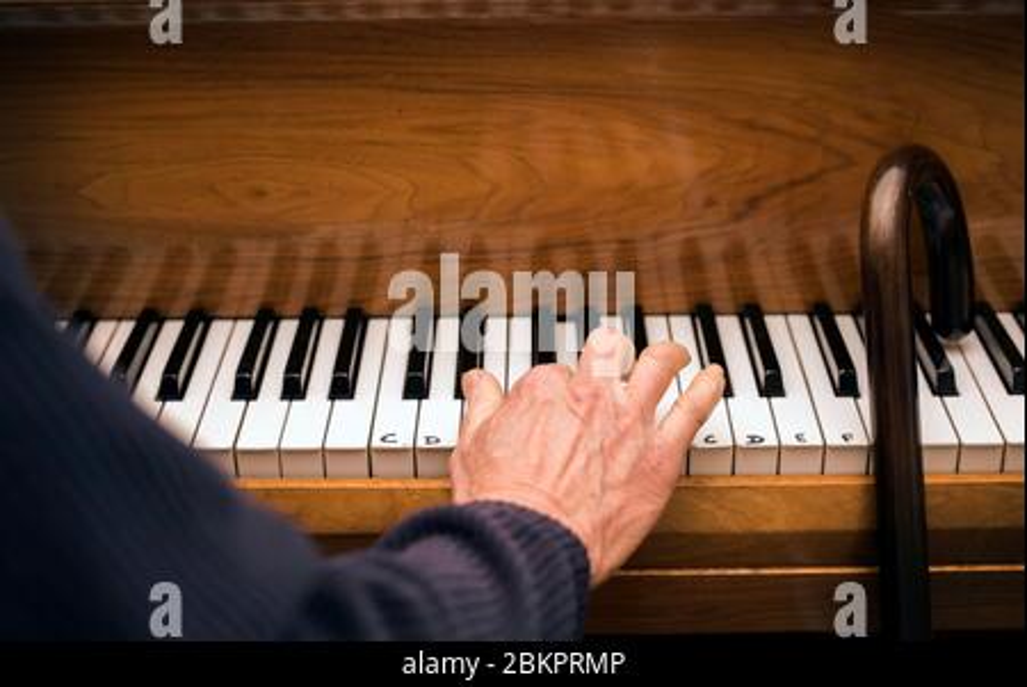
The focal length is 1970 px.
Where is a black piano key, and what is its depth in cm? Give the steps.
Position in the image: (256, 357)
Edge pixels: (243, 400), (270, 309)
Apparent span = √((270 − 243)² + (400 − 309)²) = 95 px
Actual span ≈ 5.4 cm
Depth = focal length × actual span / apparent span = 1970 × 5.4 / 95 = 112.0 cm
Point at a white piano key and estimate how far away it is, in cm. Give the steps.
Position in the image: (395, 409)
Edge pixels: (391, 475), (398, 318)
Apparent span = √((398 − 391)² + (475 − 318)²) = 157 px
Actual span ≈ 8.5 cm
Depth = focal length × actual span / apparent span = 1970 × 8.5 / 157 = 106.7 cm
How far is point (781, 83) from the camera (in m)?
1.10
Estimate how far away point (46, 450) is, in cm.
75.8
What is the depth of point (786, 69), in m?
1.10
